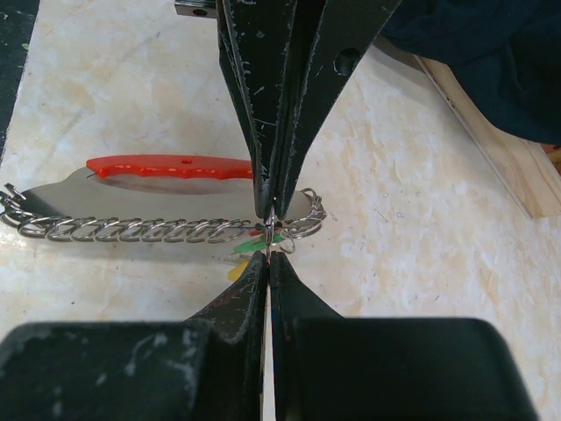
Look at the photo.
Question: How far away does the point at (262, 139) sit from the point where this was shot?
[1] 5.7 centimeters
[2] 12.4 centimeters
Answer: [2] 12.4 centimeters

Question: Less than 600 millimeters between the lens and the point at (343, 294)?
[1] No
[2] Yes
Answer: [2] Yes

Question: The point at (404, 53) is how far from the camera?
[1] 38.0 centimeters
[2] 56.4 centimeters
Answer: [1] 38.0 centimeters

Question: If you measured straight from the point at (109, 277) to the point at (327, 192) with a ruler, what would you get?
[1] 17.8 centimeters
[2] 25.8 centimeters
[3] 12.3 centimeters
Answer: [1] 17.8 centimeters

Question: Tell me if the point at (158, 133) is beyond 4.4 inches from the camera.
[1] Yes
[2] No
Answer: [1] Yes

